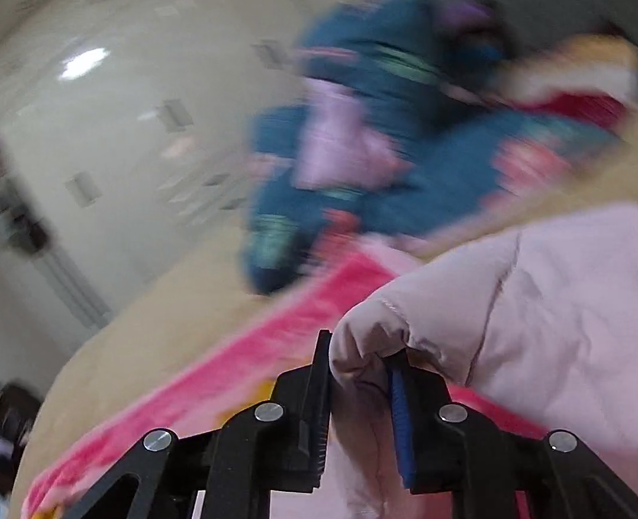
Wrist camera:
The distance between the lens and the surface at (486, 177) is 51.9 cm.
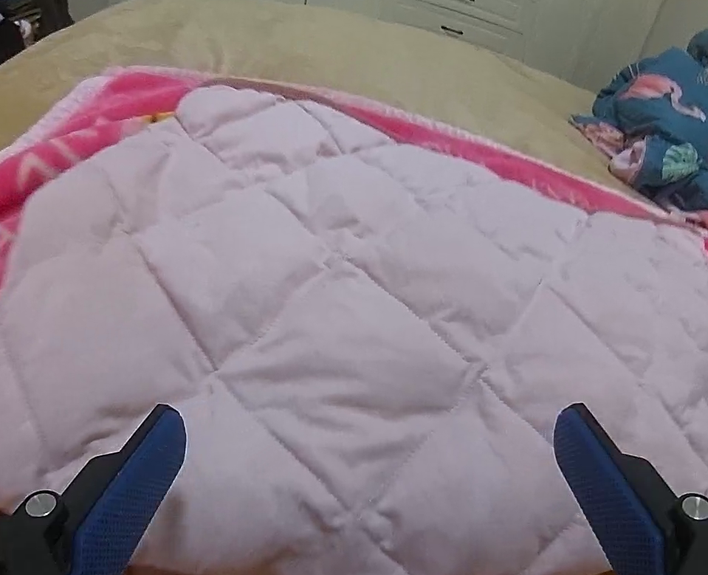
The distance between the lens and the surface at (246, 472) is 13.8 cm.
